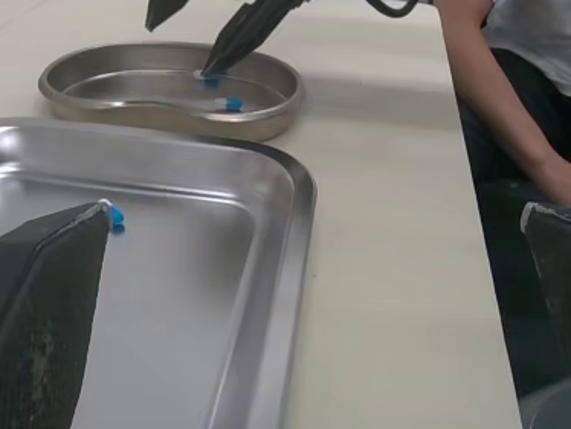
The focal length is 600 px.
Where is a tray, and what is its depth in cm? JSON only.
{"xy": [133, 84], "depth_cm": 43.6}
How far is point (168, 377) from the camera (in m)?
0.225
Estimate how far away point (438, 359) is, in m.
0.241
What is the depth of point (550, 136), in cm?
93.1
